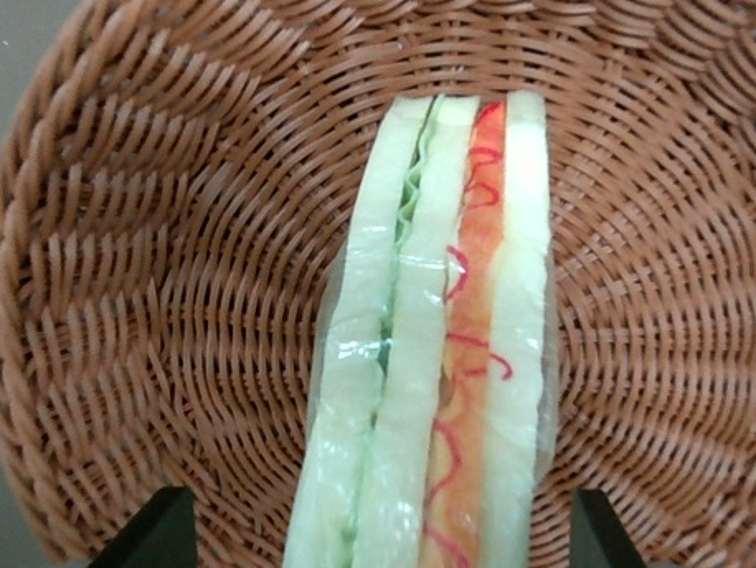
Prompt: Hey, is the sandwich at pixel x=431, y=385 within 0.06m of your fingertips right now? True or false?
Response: True.

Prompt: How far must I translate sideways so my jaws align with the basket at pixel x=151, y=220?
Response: Should be 3.3in left.

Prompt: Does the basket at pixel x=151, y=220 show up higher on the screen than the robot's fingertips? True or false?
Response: True.

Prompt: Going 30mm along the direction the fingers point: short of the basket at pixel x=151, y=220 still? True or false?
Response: True.

